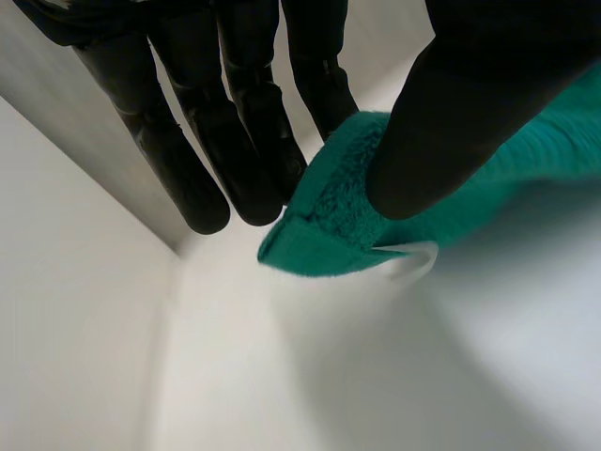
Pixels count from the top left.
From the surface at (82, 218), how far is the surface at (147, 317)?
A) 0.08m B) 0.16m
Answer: B
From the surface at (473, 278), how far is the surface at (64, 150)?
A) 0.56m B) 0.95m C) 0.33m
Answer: A
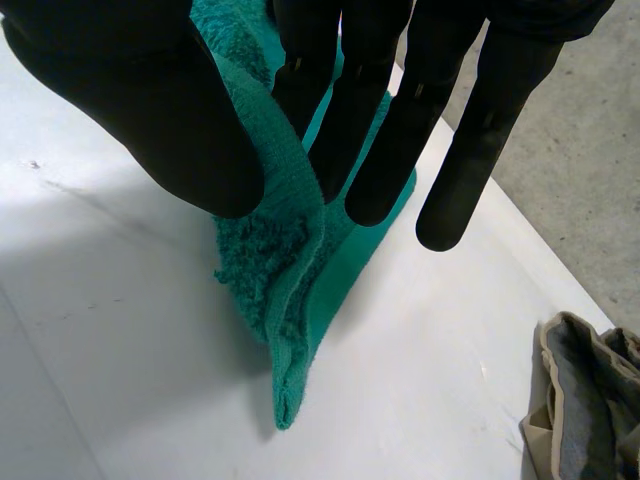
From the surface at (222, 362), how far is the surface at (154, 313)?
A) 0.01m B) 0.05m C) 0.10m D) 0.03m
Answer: D
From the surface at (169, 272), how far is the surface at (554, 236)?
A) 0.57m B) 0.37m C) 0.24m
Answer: A
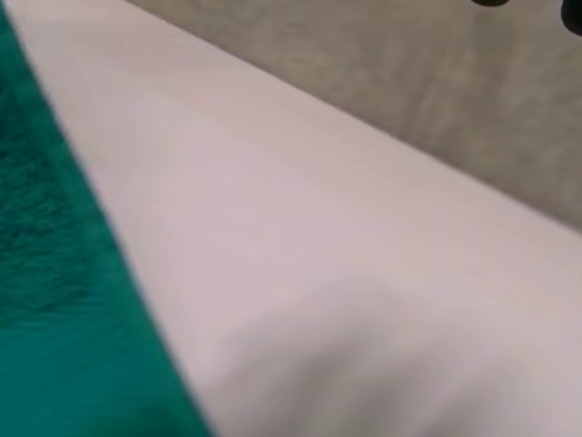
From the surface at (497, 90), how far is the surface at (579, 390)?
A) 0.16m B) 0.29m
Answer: B
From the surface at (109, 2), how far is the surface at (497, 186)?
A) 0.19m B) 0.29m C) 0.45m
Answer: C
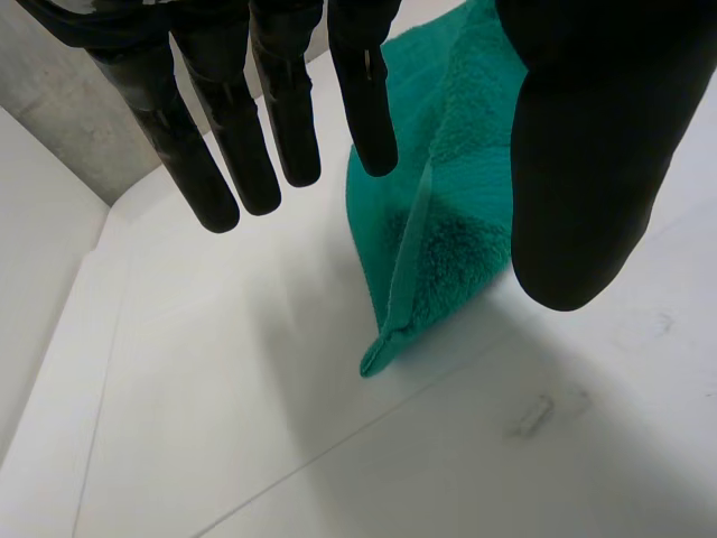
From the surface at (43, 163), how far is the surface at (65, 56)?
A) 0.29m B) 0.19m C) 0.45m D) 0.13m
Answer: D
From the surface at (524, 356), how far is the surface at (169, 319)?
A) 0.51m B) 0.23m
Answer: B
